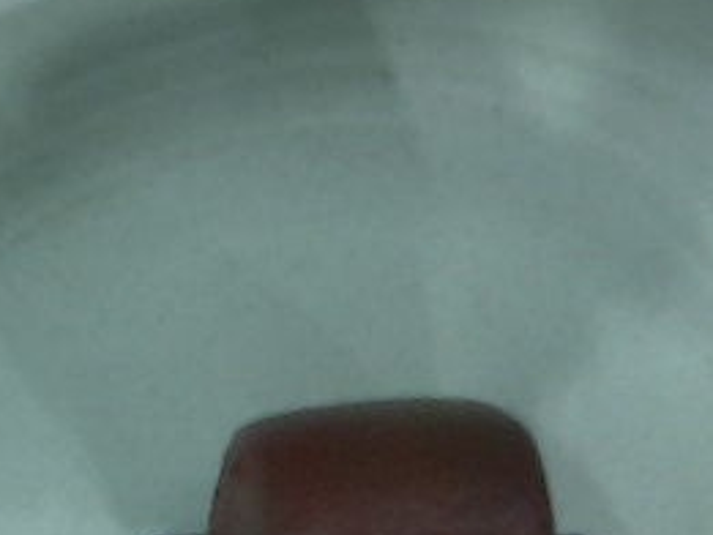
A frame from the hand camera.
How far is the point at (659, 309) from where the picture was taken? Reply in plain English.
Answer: The camera is 17.3 cm from the point at (659, 309).
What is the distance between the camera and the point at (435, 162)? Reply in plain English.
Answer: It's about 15.7 cm away.
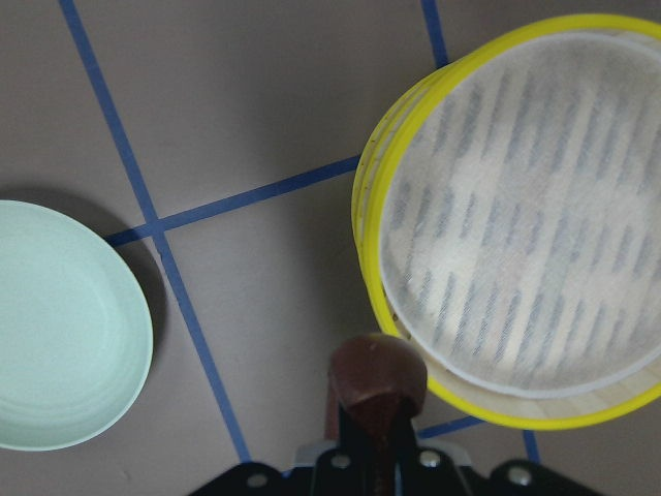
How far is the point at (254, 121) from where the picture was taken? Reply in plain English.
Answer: The camera is 35.2 cm from the point at (254, 121).
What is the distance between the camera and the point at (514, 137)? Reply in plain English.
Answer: It's about 27.5 cm away.
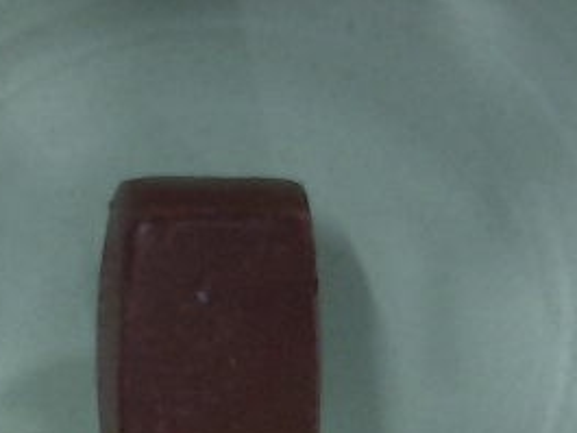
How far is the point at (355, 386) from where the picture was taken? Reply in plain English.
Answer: The camera is 20.9 cm from the point at (355, 386).
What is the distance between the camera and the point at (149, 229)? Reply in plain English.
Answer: It's about 15.2 cm away.
